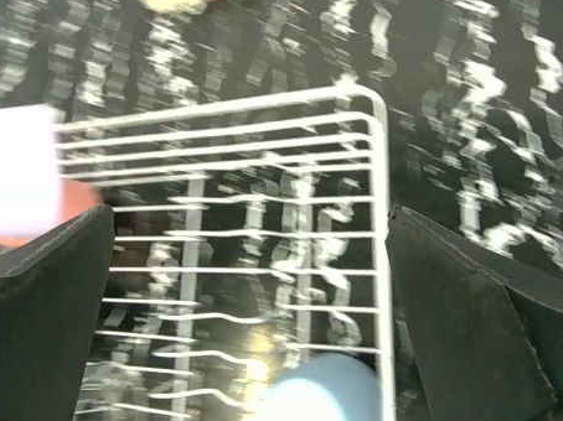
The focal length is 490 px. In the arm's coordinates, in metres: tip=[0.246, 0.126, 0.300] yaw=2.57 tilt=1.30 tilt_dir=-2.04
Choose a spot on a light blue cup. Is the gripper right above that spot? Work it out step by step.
Light blue cup: at (323, 404)
Going straight down, the gripper lands at: (383, 310)
Error right in the image: about -0.021 m
Error up in the image: about -0.061 m
Image right, in the arm's axes = (cos(yaw), sin(yaw)) = (cos(2.57), sin(2.57)) = (-0.841, 0.541)
Image up, in the arm's axes = (-sin(yaw), cos(yaw)) = (-0.541, -0.841)
Move = error right * image right + error up * image up = -0.021 * (-0.841, 0.541) + (-0.061) * (-0.541, -0.841) = (0.051, 0.040) m
Target = tip + move = (0.246, 0.126) + (0.051, 0.040) = (0.297, 0.166) m
Length of the move = sqrt(0.051^2 + 0.040^2) = 0.065 m
Lined up (within 0.02 m)? 0.065 >= 0.02, so no
